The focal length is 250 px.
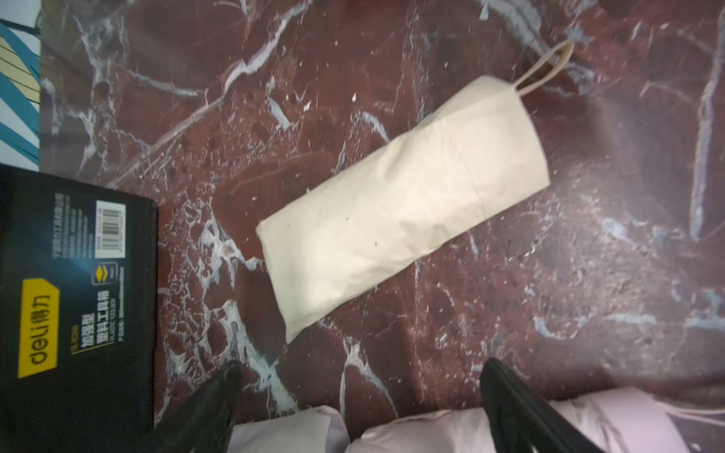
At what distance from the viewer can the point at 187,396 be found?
0.700 ft

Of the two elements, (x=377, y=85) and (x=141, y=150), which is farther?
(x=141, y=150)

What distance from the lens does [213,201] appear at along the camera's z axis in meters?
0.226

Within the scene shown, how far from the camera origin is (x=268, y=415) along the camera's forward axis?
189 millimetres

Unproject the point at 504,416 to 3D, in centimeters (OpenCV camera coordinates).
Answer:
(4.6, 5.7, 8.1)

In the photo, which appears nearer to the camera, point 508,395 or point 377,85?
point 508,395

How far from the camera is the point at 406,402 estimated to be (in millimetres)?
162

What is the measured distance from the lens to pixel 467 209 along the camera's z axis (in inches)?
5.18

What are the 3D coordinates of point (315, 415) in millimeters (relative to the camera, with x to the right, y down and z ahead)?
(-30, 114, 162)

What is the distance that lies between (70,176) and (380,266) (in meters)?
0.387

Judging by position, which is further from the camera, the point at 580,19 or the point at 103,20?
the point at 103,20

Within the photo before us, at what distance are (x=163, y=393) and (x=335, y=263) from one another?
0.700 ft

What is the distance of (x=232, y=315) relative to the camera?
0.208 m

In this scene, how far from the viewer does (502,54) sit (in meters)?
0.166

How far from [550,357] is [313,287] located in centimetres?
13.9

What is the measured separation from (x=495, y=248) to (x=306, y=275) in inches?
4.54

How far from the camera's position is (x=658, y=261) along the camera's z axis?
0.133 meters
